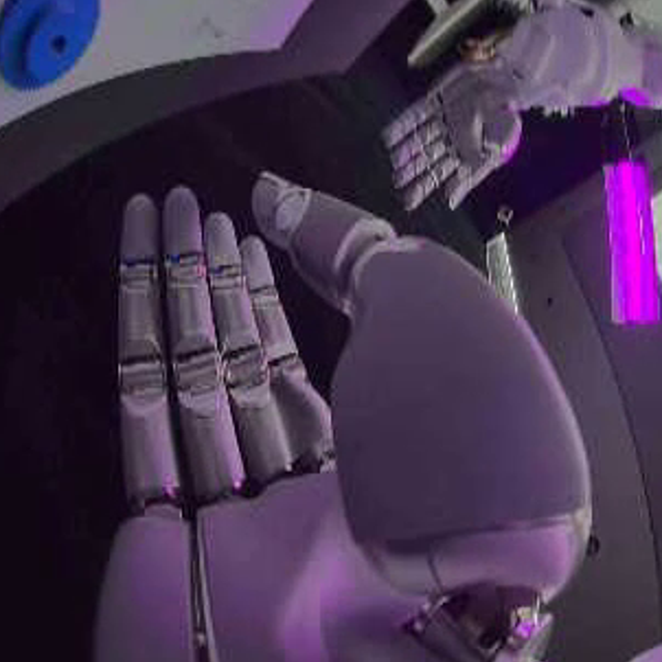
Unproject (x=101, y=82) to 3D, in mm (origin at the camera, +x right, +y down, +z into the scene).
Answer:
(-172, -141, 150)

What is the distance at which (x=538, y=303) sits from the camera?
2.007m

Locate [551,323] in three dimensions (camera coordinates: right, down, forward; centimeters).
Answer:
(161.0, -1.5, 182.4)

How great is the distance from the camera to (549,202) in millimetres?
2413

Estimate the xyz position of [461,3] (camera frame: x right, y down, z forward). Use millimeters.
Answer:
(641, -1296, 1021)

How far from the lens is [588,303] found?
5.358ft

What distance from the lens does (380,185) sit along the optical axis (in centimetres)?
133.8

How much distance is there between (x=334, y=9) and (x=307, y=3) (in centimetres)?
9.4

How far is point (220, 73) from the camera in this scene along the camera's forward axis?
0.901ft

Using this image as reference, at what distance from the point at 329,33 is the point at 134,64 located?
36.5cm

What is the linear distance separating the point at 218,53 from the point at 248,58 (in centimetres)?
7.7

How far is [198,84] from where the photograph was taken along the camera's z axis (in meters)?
0.259

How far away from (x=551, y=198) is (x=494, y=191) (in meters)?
0.625

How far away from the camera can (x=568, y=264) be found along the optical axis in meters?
1.923

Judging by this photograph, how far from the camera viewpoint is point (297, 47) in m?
0.359

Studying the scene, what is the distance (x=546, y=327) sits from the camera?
6.029 feet

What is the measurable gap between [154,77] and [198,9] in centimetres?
6.5
